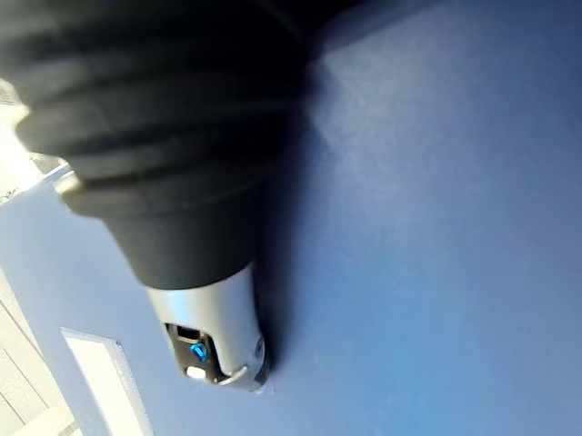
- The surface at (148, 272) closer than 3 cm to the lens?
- no
